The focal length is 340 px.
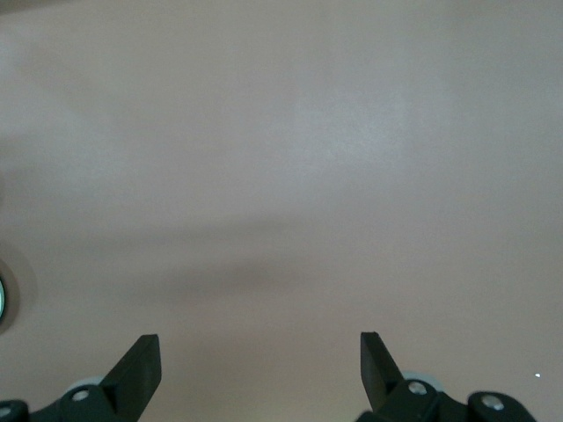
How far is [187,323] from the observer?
67.0 centimetres

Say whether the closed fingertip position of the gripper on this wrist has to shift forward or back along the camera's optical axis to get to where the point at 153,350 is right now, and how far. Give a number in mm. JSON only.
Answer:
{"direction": "back", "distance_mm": 19}

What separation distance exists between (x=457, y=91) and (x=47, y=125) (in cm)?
75.2

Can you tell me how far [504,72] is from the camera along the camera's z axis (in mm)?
588

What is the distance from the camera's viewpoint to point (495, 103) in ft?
1.95

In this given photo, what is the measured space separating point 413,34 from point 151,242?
1.993 ft

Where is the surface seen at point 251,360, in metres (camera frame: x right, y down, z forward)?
(-0.065, 0.294, 0.674)

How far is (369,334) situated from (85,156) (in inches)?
26.05

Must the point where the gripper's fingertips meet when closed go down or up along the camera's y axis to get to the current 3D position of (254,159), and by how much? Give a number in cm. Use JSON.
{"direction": "up", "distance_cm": 15.7}

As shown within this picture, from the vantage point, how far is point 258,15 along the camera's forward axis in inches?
23.34

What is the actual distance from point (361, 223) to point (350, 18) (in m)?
0.36

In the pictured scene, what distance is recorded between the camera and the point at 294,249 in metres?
0.64

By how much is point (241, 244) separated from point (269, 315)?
0.15 m

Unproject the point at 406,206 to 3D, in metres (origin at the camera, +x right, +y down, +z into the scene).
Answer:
(0.226, -0.011, 0.625)

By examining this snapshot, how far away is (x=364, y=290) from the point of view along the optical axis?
64.8cm

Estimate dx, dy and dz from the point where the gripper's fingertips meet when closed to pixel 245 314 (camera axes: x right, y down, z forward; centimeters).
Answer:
(-6.3, 13.9, 49.9)

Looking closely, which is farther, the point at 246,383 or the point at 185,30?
the point at 246,383

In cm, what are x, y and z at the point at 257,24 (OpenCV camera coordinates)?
(-4.7, -33.1, 59.5)

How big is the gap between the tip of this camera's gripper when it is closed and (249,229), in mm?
482

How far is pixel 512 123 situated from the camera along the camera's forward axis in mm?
598

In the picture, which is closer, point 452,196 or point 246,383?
point 452,196

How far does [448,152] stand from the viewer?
2.000 feet

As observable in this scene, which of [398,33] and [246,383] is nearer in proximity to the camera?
[398,33]

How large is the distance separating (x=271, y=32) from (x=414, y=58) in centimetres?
25.5

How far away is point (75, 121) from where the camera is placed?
0.63m
